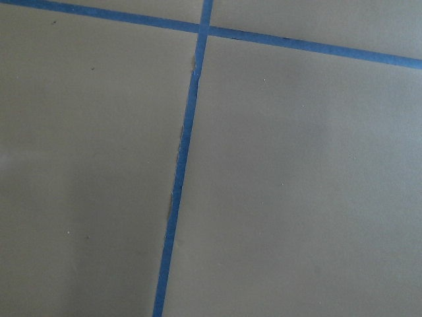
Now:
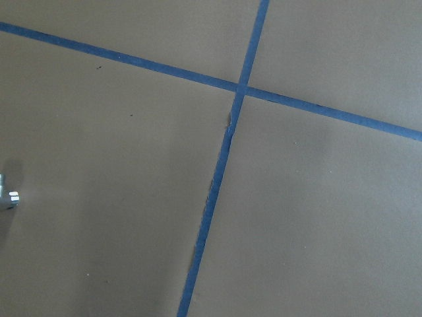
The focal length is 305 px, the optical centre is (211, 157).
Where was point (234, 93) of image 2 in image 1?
[196, 34]
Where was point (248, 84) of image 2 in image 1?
[210, 24]
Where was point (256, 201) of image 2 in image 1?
[230, 143]
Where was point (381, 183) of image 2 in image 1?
[356, 112]
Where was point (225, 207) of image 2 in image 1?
[199, 153]
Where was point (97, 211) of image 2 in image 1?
[69, 169]
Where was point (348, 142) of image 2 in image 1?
[319, 74]
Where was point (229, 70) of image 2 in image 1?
[188, 10]
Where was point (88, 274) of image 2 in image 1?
[68, 232]
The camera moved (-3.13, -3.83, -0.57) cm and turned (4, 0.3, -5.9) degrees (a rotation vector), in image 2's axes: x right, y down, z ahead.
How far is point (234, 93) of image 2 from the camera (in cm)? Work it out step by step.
In image 1: (196, 34)
Lens distortion: small
Without the rotation = (196, 34) rotated by (-4, -0.3, 5.9) degrees = (206, 57)
Parallax in y = 57 - 93 = -36 px
Pixels from centre = 57 - 157 = -100 px
Depth = (focal length * move down - pixels from centre * move ahead) / parallax = (305 * (-3.83) - (-100) * (-0.57)) / (-36) = (-1168.15 - 57) / (-36) = -1225.15 / (-36) = 34.0 cm
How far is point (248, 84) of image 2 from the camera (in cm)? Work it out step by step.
In image 1: (210, 24)
Lens distortion: small
Without the rotation = (210, 24) rotated by (-4, -0.3, 5.9) degrees = (221, 49)
Parallax in y = 49 - 84 = -35 px
Pixels from centre = 49 - 157 = -108 px
Depth = (focal length * move down - pixels from centre * move ahead) / parallax = (305 * (-3.83) - (-108) * (-0.57)) / (-35) = (-1168.15 - 61.56) / (-35) = -1229.71 / (-35) = 35.1 cm
